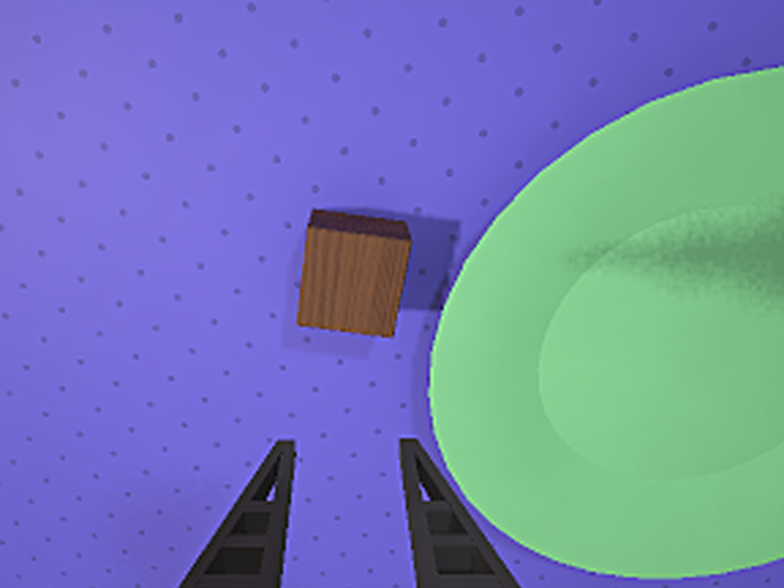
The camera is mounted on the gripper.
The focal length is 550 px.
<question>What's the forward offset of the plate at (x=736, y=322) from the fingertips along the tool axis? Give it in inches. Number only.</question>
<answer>5</answer>
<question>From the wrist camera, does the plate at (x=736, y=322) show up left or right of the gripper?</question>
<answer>right</answer>
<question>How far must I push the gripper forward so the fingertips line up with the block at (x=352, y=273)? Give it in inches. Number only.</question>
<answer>4</answer>
